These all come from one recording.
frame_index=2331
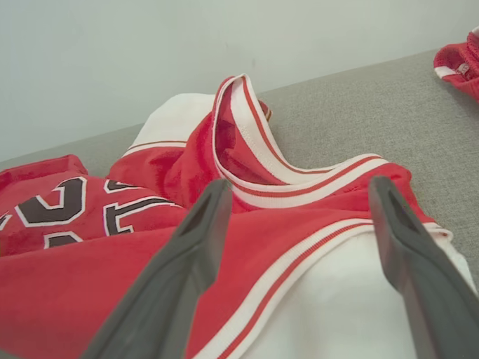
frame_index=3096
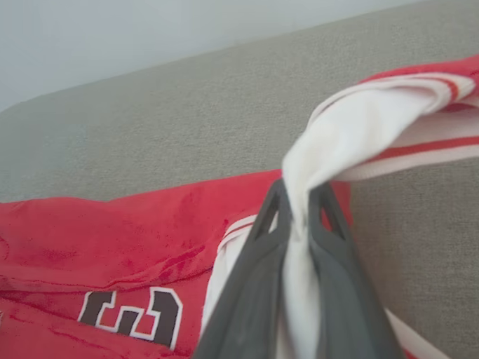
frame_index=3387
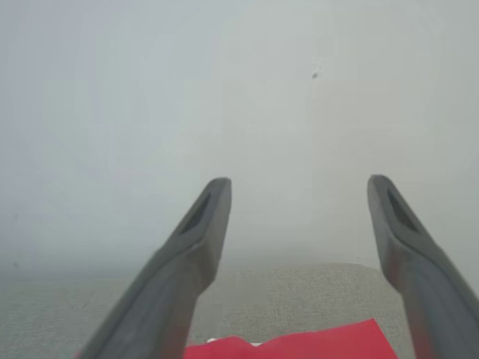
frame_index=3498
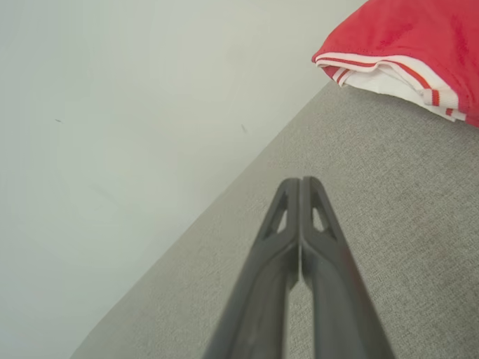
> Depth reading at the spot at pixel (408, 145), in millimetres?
235 millimetres
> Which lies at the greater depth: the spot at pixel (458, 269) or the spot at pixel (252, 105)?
The spot at pixel (252, 105)
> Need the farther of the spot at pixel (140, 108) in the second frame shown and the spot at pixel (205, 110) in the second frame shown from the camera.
The spot at pixel (140, 108) in the second frame shown
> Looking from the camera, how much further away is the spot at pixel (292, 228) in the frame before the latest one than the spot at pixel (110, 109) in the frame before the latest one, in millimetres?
75 millimetres
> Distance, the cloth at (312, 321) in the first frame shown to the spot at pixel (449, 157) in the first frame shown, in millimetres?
146 millimetres
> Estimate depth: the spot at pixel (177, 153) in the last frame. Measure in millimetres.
657 millimetres
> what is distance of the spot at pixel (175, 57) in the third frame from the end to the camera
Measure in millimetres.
657 millimetres
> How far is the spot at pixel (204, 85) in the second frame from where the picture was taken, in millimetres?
396 millimetres
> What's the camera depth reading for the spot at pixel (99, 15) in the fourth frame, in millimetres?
561 millimetres
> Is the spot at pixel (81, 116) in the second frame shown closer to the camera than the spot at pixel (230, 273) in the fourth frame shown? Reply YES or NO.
NO
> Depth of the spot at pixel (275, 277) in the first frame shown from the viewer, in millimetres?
168 millimetres
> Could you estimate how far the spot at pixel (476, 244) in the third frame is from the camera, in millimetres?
545 millimetres
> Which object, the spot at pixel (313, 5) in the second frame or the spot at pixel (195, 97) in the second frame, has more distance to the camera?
The spot at pixel (313, 5) in the second frame
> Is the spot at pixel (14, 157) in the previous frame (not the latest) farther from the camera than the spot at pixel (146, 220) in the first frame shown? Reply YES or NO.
YES
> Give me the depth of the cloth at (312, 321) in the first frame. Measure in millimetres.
155 millimetres
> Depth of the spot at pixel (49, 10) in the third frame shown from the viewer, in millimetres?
399 millimetres
